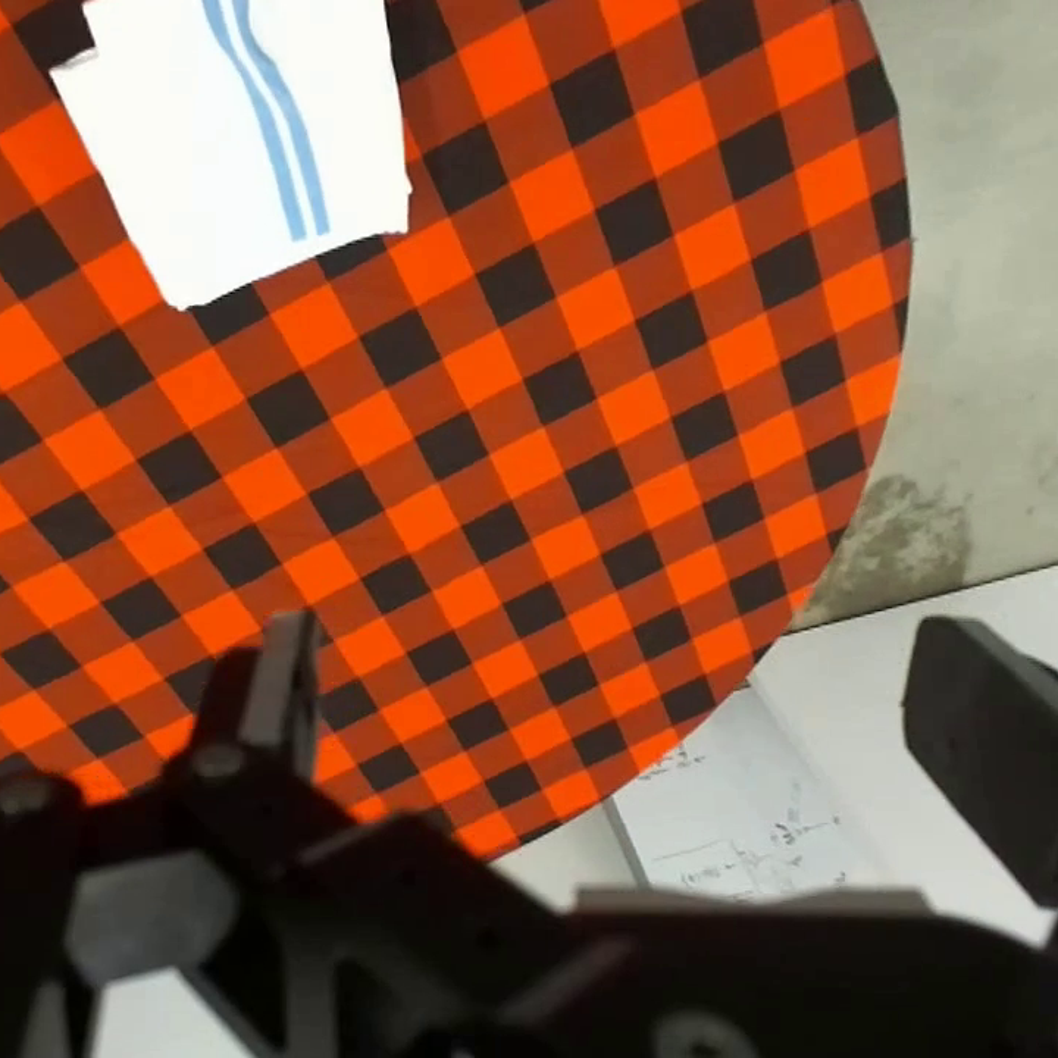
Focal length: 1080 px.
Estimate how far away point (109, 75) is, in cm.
54.9
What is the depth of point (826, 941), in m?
0.09
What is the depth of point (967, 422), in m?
1.72
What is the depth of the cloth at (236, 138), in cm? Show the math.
Physical size ≈ 16.6 cm
Endpoints: (93, 162), (400, 112)
Apparent size = sqrt((400 - 93)^2 + (162 - 112)^2) = 311 px
Distance from the camera = focal length * physical size / apparent size = 1080 * 16.6 / 311 = 57.6 cm
